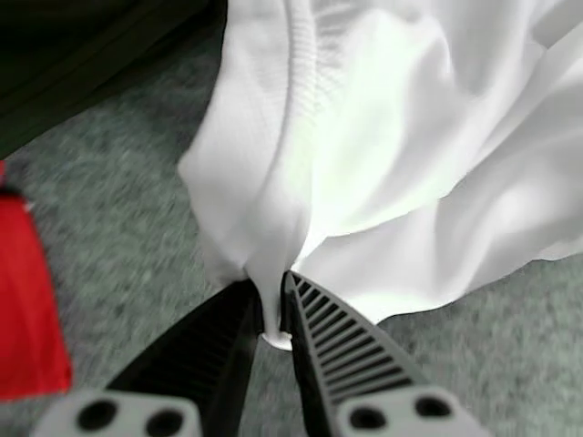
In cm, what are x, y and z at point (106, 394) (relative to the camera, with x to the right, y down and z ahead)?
(-3.2, 3.2, 7.4)

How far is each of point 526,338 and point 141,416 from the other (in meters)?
0.231

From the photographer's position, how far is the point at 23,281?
201mm

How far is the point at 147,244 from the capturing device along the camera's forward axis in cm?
20.7

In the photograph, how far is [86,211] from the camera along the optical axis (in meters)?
0.202

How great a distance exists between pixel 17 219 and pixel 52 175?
2.6 cm

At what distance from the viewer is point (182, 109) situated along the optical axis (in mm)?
191

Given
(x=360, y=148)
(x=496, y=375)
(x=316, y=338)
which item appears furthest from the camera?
(x=496, y=375)

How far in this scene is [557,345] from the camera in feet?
0.778

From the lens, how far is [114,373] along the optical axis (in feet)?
0.732

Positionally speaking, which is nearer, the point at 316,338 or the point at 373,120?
the point at 316,338

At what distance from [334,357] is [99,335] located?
17.0cm

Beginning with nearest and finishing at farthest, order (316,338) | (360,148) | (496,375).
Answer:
(316,338) → (360,148) → (496,375)

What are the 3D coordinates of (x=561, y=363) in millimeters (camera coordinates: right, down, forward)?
(162, 87, 242)

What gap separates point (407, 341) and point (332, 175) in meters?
0.114

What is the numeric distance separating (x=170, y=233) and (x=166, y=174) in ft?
0.097

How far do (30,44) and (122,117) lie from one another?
0.046 meters

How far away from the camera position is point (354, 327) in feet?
0.328

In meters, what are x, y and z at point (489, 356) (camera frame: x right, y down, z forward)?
(0.116, 0.080, 0.235)

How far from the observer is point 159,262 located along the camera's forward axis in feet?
0.687

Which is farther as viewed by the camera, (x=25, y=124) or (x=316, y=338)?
(x=25, y=124)

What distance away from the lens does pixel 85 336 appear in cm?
21.7

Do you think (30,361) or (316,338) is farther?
(30,361)
